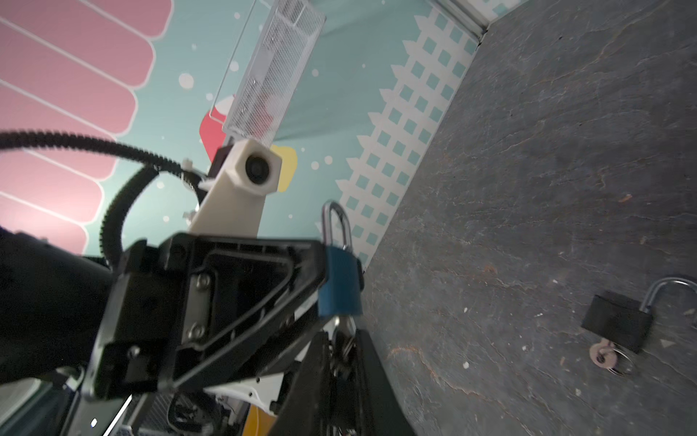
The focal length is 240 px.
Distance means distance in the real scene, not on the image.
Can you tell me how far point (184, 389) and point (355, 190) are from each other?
0.576m

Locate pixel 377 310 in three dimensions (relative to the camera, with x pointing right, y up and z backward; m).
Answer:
(0.071, -0.196, -0.501)

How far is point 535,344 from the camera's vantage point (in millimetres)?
236

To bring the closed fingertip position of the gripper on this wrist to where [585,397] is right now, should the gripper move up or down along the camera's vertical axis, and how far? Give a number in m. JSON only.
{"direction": "down", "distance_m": 0.089}

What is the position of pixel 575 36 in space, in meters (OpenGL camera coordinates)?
(0.320, 0.221, -0.335)

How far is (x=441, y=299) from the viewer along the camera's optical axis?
0.361 meters

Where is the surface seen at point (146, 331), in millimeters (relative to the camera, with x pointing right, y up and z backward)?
(-89, -52, -110)

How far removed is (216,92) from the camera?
1.804ft

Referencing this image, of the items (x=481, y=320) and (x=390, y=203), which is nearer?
(x=481, y=320)

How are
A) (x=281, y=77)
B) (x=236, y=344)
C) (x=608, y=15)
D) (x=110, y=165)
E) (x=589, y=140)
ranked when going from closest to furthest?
(x=236, y=344)
(x=589, y=140)
(x=608, y=15)
(x=281, y=77)
(x=110, y=165)

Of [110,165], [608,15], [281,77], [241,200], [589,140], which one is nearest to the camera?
[241,200]

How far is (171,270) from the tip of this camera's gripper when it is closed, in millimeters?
88

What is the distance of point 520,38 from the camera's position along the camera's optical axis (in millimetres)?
438

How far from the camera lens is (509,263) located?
29.1 centimetres

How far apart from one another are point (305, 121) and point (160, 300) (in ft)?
1.770

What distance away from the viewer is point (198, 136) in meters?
0.564

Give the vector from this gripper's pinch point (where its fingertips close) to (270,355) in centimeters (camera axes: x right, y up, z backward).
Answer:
(-3.4, -1.7, -2.6)

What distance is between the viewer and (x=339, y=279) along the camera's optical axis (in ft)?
0.316

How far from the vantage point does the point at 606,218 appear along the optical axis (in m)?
0.225

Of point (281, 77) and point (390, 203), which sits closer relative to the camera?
point (281, 77)

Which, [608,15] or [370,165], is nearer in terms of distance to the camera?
[608,15]

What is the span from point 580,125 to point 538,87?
111 mm

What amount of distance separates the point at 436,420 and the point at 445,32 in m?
0.747

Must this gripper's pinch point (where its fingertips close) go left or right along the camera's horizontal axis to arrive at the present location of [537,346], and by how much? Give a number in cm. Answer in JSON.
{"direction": "right", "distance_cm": 18.8}

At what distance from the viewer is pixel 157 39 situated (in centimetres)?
51.4

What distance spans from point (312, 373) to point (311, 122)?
1.932 ft

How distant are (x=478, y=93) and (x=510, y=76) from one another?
67 mm
